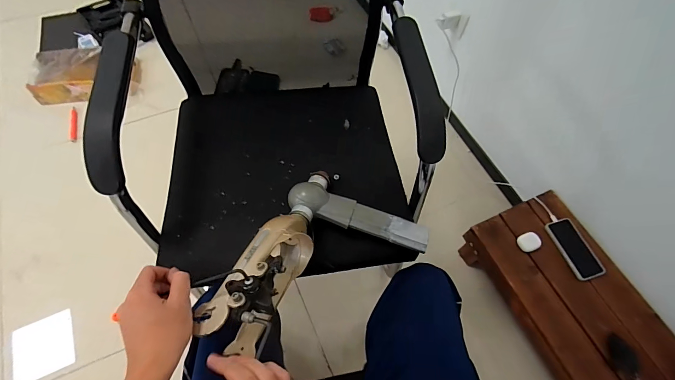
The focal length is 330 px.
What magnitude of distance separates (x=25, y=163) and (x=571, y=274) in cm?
196.2

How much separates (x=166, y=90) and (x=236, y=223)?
41.01 inches

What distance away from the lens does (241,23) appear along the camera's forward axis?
171.5cm

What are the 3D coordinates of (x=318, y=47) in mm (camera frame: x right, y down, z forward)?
(-88, -647, 1520)

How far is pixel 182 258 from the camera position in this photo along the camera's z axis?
0.604 metres

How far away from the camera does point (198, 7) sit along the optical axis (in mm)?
1607

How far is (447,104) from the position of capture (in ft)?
4.043

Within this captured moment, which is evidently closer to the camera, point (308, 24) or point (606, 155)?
point (606, 155)

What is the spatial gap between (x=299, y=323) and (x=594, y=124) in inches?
36.03

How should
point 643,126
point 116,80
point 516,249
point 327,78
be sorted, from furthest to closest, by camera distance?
point 327,78 > point 516,249 > point 643,126 > point 116,80

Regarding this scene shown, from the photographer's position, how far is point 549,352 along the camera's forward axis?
819 mm

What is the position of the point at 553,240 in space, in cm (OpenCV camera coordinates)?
(58.4, 13.6, 90.6)

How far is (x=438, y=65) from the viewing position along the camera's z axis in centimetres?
116.7

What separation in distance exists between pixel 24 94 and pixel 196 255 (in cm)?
136.2

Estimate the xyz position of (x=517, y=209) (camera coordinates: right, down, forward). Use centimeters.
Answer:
(52.7, 5.7, 98.2)

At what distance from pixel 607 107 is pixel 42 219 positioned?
1600 mm

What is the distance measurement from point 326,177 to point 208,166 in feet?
0.840

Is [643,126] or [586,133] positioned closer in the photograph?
[643,126]

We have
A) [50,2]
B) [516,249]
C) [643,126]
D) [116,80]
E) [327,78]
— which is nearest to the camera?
[116,80]

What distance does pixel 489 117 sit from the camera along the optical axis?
3.724 feet

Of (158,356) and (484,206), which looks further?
(484,206)

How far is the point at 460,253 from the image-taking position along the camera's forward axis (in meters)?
1.086

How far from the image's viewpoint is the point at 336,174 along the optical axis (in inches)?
26.81
